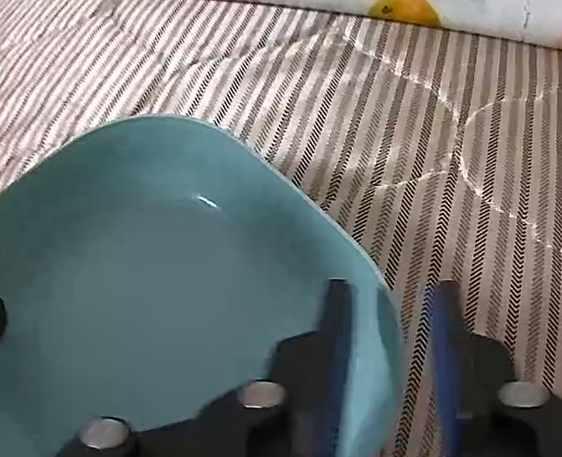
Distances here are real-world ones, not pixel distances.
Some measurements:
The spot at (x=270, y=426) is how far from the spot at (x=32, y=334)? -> That's roughly 12.7 centimeters.
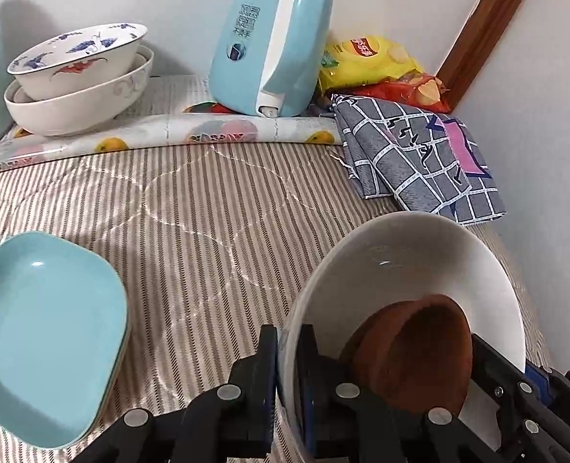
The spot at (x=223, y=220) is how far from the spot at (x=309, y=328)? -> That's roughly 19.1 centimeters.
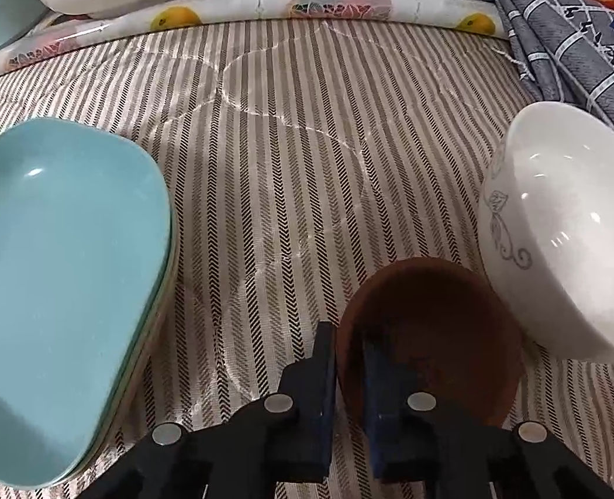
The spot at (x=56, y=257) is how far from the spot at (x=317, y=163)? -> That's roughly 13.4 centimeters.
